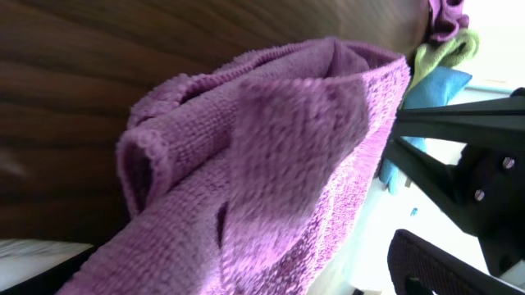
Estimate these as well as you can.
Laterally, the blue cloth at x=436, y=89 lies away from the gripper tips by 25.6cm right.
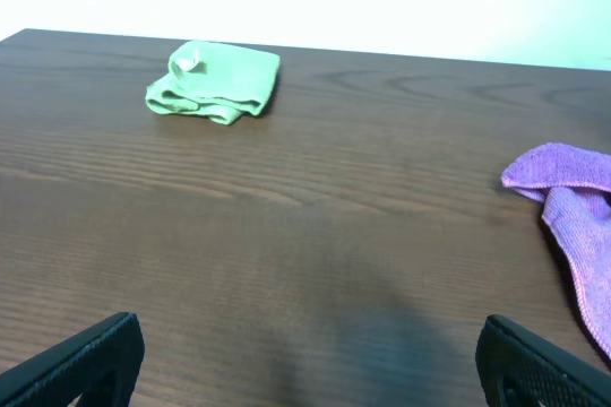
Laterally, the purple cloth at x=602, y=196 lies away from the gripper tips by 26.9cm right.
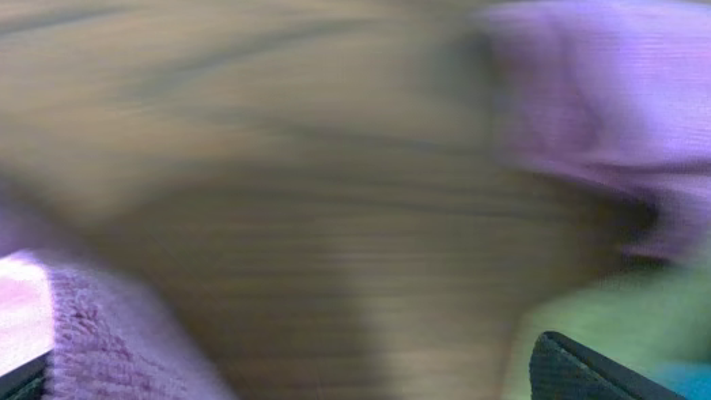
Laterally, the purple cloth at x=624, y=64 lies away from the gripper tips by 12.5cm right.
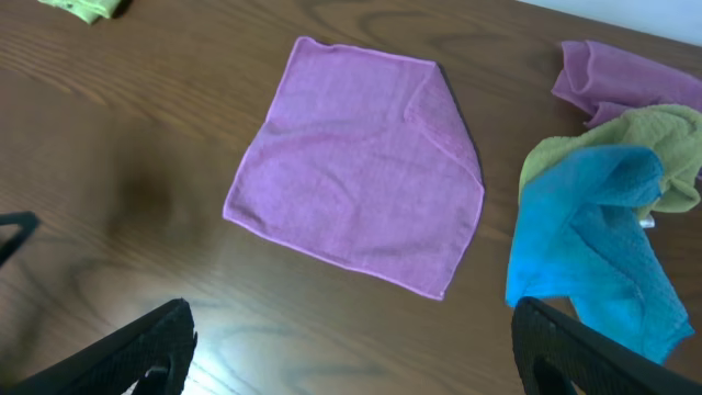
Laterally, the lime-green cloth at x=661, y=127 lies away from the gripper tips by 33.2cm right.
